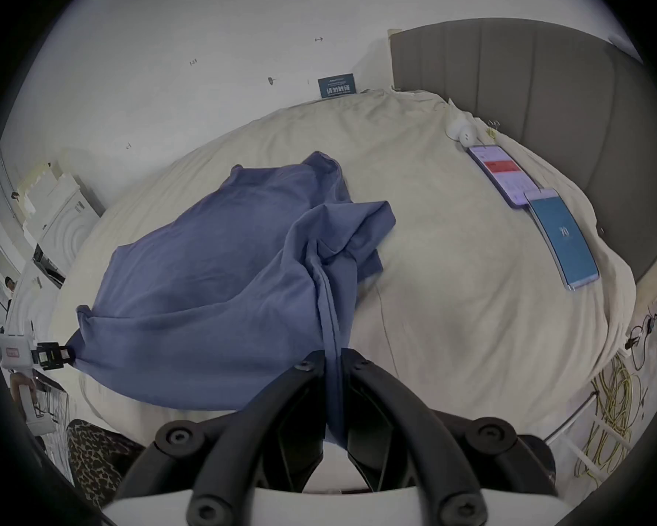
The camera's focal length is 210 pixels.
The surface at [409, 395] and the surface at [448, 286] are 5.6 inches apart.
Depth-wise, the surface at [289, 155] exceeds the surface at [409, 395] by 13.1 inches.
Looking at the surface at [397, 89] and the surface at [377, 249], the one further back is the surface at [397, 89].
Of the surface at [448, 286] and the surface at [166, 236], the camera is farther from the surface at [166, 236].
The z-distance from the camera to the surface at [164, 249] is 11.3 inches.
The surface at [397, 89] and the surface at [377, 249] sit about 33.3 inches from each other.
